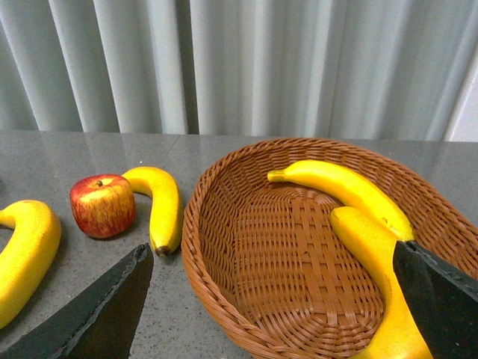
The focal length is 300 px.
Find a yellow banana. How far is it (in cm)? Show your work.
Location: (340, 182)
Endpoints: (289, 166), (406, 217)
Span in pixels = √((406 − 289)² + (217 − 166)²) = 128 px
Real span ≈ 15.8 cm
Depth = focal length × real span ÷ span in pixels = 300 × 15.8 ÷ 128 = 37.0 cm
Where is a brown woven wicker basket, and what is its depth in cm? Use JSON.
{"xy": [271, 272], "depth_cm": 28.9}
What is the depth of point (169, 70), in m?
0.58
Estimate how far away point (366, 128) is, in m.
0.64
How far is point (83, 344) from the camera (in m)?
0.06
